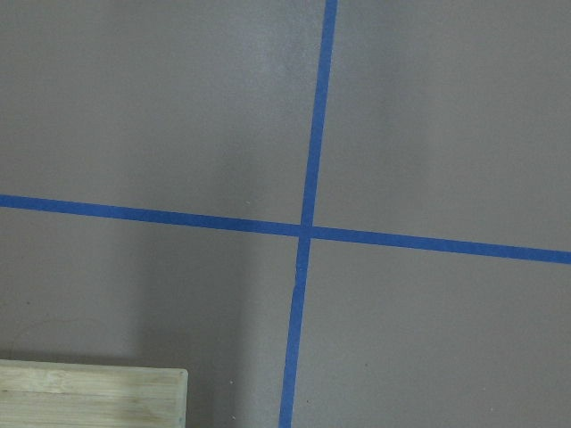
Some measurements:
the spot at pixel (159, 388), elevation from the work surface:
1.8 cm
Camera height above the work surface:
34.1 cm
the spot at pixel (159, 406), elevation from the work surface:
1.8 cm
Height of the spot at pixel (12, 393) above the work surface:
1.7 cm
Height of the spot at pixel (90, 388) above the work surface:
1.8 cm
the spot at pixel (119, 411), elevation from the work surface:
1.8 cm
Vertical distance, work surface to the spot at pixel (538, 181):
0.0 cm
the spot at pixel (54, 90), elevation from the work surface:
0.0 cm
